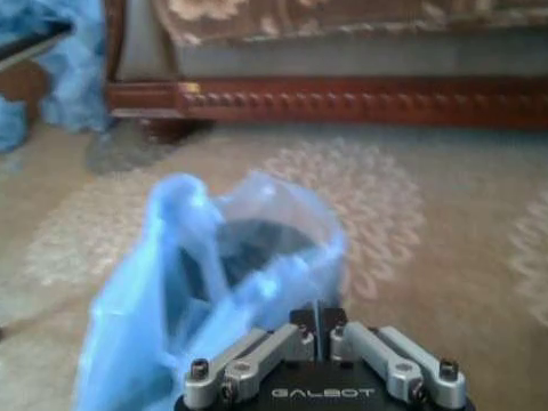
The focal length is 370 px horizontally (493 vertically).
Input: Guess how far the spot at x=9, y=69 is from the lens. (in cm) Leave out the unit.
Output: 129.1
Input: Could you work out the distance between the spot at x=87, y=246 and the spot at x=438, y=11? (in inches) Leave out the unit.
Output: 32.7
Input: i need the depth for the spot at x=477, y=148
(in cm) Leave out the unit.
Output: 84.4
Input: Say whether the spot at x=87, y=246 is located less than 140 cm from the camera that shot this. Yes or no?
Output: yes
